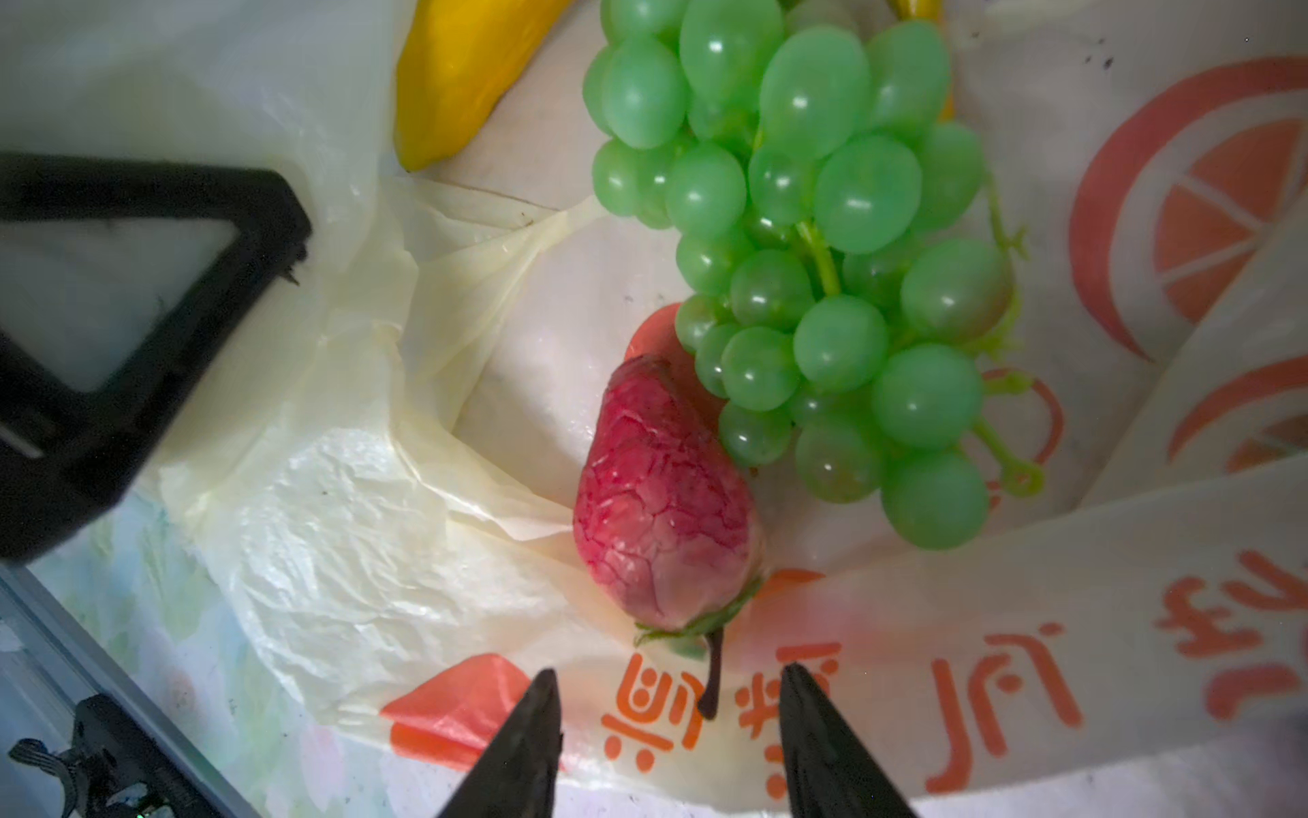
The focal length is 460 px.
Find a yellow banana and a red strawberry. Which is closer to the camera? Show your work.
Yellow banana: at (454, 78), depth ≈ 15.1 cm
Red strawberry: at (661, 495), depth ≈ 10.9 cm
Comparison: 10.9 < 15.1
Closer: red strawberry
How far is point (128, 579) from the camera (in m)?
0.288
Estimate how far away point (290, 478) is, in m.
0.125
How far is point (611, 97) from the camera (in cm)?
9.9
